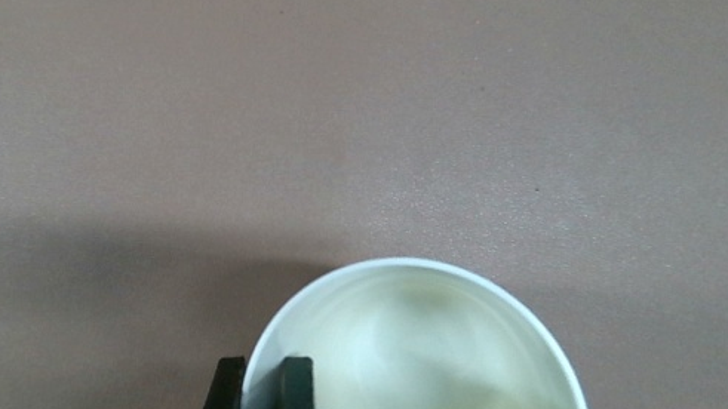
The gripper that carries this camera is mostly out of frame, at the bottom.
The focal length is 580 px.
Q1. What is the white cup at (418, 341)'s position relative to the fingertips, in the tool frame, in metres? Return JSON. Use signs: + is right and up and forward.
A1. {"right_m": 0.055, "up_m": 0.003, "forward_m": 0.028}

